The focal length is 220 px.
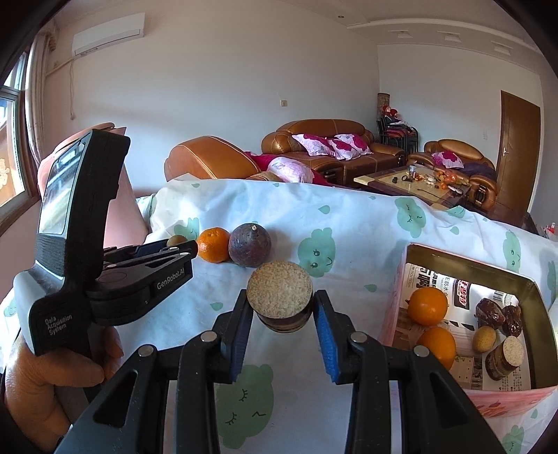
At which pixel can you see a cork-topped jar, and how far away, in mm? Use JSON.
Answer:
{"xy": [279, 293], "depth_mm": 107}

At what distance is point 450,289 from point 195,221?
1.137 ft

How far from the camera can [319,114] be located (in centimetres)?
280.8

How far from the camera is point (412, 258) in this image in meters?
0.201

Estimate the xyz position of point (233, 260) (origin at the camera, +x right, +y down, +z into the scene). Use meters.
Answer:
(-0.055, 0.022, 0.242)

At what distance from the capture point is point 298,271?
0.112 m

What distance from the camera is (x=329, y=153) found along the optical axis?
222.0cm

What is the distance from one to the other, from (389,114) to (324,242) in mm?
4293

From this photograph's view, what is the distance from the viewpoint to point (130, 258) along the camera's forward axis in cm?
16.1

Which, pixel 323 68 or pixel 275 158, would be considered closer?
pixel 275 158

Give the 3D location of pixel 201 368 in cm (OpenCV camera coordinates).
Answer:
(-2.5, 4.1, 5.6)

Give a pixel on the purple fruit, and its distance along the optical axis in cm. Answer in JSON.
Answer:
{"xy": [249, 244], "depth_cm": 22.9}

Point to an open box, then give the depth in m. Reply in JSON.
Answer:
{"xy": [464, 260], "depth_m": 0.166}

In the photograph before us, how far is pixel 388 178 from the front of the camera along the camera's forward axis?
156.4 cm

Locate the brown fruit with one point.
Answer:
[175, 240]

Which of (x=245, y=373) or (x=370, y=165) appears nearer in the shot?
(x=245, y=373)

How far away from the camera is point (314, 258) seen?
0.250m

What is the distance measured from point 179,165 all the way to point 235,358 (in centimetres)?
156.0

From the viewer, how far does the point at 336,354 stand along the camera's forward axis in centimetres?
6.7

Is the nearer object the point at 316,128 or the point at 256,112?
the point at 256,112

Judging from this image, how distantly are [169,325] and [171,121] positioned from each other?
2.297m
